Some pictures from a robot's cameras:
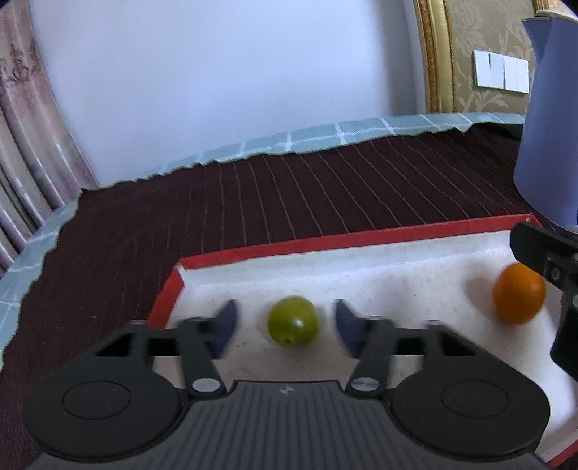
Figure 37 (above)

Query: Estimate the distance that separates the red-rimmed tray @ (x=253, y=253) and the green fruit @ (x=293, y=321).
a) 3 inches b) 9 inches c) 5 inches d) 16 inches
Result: a
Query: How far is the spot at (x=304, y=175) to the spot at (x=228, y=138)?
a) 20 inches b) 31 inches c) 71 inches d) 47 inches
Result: a
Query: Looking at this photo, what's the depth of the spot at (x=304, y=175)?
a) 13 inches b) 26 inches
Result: a
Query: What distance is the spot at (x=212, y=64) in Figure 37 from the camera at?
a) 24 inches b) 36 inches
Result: a
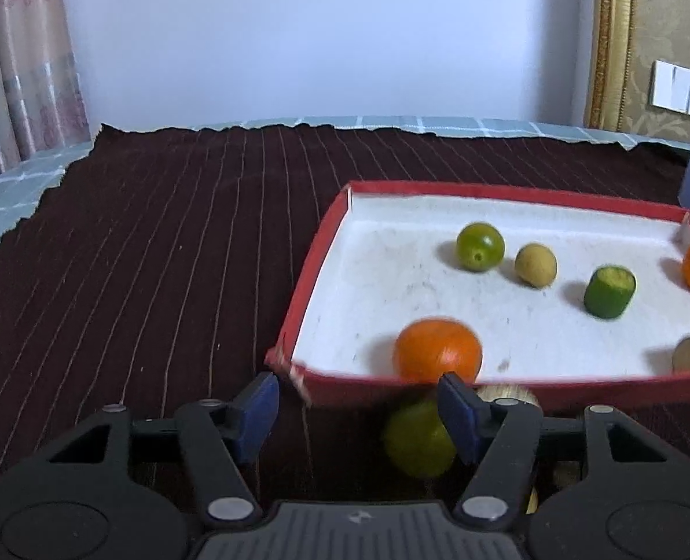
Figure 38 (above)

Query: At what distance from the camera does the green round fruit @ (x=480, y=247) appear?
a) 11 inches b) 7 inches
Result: a
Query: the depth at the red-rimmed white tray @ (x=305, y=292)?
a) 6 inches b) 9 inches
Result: b
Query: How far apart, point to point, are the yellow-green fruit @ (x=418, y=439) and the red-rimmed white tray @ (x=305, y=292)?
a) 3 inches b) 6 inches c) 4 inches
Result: c
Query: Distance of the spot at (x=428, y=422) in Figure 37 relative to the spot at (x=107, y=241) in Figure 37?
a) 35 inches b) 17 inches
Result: b
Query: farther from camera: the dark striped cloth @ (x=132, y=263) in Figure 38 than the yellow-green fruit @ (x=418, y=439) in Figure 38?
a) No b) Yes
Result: b
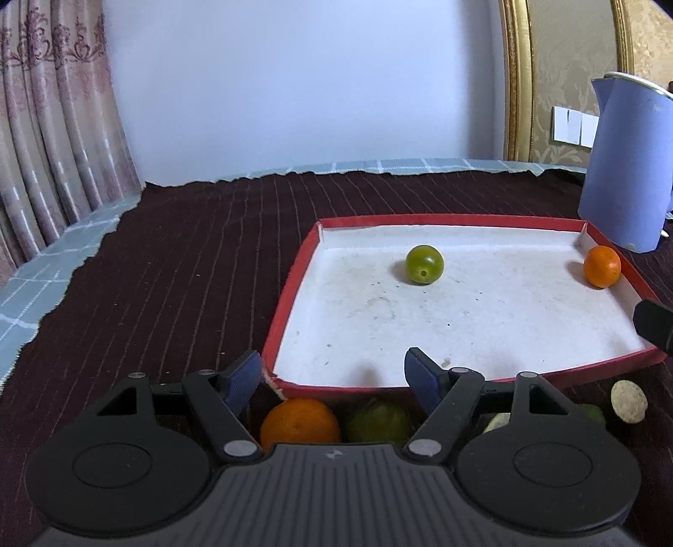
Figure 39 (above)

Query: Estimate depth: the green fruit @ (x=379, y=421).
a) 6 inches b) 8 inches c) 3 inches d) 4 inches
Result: a
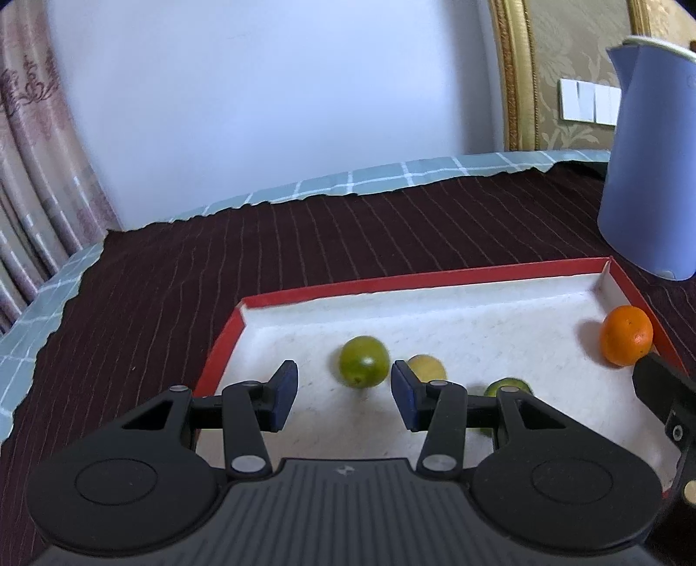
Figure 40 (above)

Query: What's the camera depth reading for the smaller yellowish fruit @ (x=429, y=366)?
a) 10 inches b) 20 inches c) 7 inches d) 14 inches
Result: c
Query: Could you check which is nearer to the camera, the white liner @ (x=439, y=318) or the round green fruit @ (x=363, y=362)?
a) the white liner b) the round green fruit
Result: b
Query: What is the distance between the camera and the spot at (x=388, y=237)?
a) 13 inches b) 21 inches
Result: a
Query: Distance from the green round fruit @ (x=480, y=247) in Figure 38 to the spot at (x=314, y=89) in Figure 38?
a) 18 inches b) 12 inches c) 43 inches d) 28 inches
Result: d
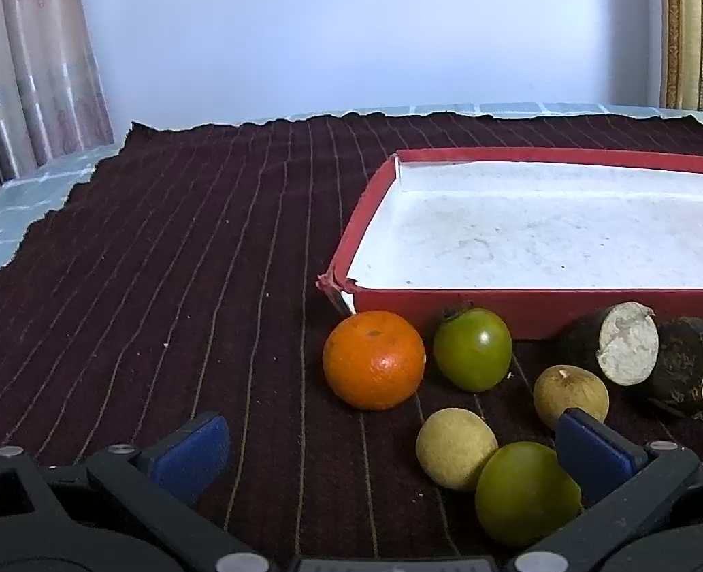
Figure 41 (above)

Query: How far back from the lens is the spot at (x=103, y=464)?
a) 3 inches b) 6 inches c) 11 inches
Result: a
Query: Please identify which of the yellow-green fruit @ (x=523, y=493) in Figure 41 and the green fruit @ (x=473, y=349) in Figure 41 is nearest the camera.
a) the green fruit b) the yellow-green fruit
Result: b
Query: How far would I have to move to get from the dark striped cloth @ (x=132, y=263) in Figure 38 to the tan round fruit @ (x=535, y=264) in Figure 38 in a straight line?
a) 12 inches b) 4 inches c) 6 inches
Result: a
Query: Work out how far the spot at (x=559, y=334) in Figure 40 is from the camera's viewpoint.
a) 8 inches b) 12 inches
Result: a
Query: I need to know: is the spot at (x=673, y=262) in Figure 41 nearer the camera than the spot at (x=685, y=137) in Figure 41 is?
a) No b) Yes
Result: b
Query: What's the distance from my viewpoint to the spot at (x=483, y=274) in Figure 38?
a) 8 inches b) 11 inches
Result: b
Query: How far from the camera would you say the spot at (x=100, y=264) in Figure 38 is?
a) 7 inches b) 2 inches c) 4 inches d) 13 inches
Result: d
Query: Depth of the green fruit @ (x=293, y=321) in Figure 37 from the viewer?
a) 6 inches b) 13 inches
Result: a
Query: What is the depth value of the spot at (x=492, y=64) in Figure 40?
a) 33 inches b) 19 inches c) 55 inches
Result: b
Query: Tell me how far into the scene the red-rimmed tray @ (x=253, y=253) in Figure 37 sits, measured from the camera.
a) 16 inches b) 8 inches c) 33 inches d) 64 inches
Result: b
